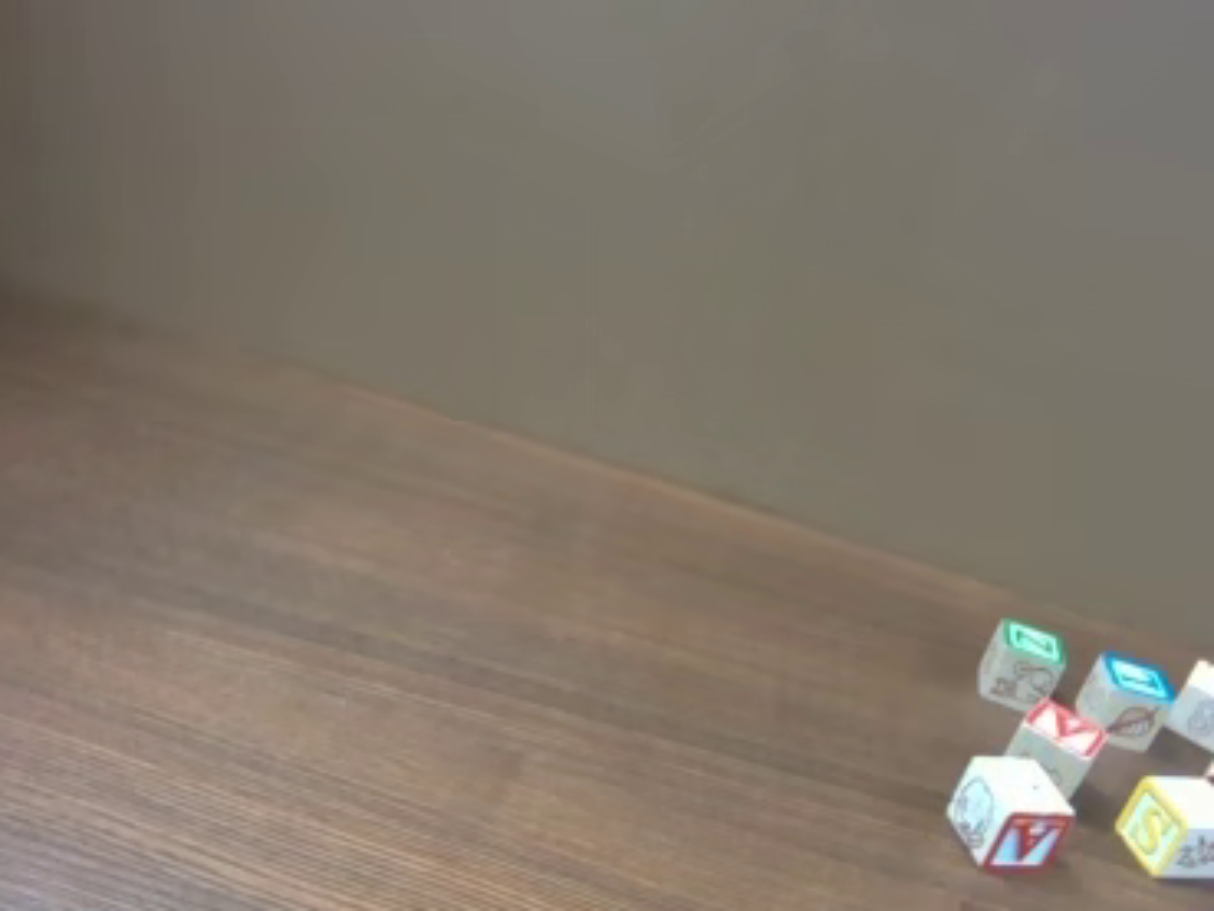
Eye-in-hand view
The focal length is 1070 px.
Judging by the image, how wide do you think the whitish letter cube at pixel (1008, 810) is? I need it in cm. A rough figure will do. approx. 4 cm
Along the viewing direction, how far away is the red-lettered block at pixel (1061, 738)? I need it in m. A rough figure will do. approx. 0.43 m
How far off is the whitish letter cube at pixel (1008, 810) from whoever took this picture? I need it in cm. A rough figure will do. approx. 39 cm
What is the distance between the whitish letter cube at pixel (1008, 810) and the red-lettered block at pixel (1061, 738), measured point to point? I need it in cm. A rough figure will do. approx. 6 cm
